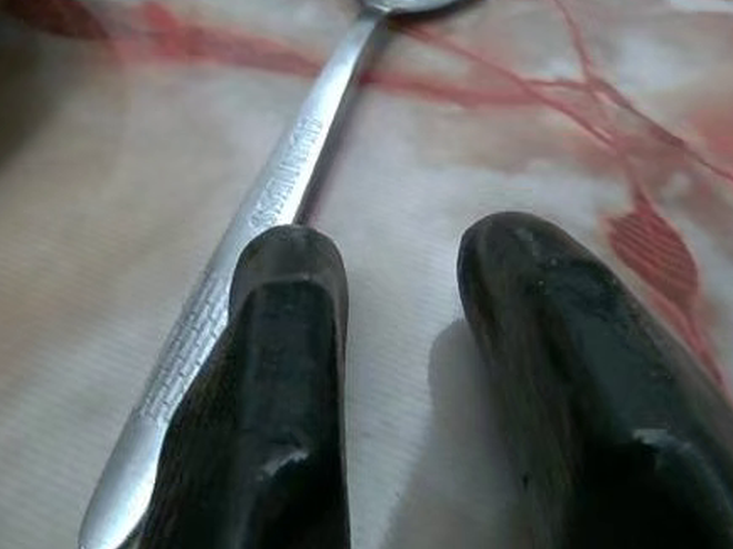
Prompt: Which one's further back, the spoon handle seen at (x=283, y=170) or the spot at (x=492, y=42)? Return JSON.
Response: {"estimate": "spot at (x=492, y=42)"}

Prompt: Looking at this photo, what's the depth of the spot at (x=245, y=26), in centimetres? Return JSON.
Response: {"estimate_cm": 15.0}

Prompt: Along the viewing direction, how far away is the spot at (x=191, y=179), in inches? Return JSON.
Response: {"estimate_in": 4.8}

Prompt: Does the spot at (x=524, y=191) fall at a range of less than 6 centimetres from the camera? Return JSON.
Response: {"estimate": false}

